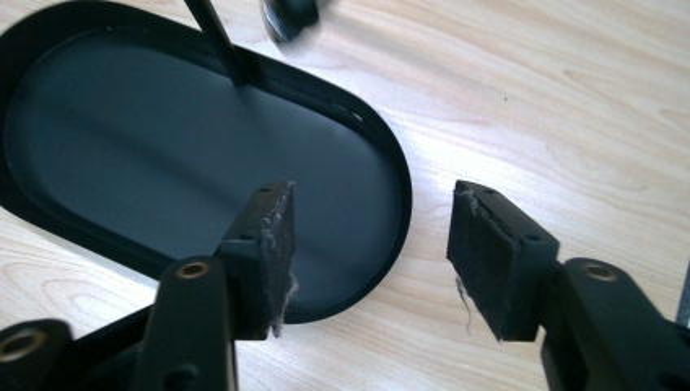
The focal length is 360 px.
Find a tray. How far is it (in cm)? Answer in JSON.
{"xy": [383, 163], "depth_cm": 24.8}
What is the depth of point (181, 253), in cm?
23.8
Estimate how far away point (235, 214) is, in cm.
24.2
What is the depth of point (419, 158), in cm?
25.1
